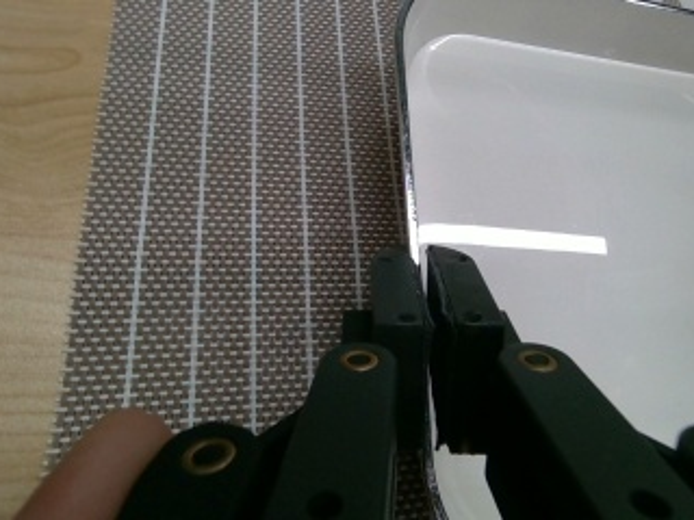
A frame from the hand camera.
In this picture, how far from the camera is point (469,94)? Use centimeters.
Measured from the camera, point (469,94) is 13.8 cm away.
Measure how far point (666,102) and point (107,237) are from each other. Use centimeters.
The segment joining point (666,102) and point (107,237) has a length of 18.1 cm.
Depth to point (645,120), please. Use centimeters.
From where the picture was taken, point (645,120) is about 15.4 cm away.
depth of point (666,102)
Use centimeters.
The range from the camera to point (666,102) is 15.8 cm.
How far away does point (107,237) sit from the point where this was shot? Use centimeters.
From where the picture was taken, point (107,237) is about 11.1 cm away.
Range to point (571,293)? Use centimeters.
Seen from the camera, point (571,293) lies at a depth of 11.7 cm.
How far away does point (109,245) sit from the point where this was shot? Use centimeters.
The camera is separated from point (109,245) by 11.0 cm.
How far apart are point (109,245) and point (103,263) in real space, point to point? Use centimeters.
The 3D distance between point (109,245) and point (103,263) comes to 0.4 cm.
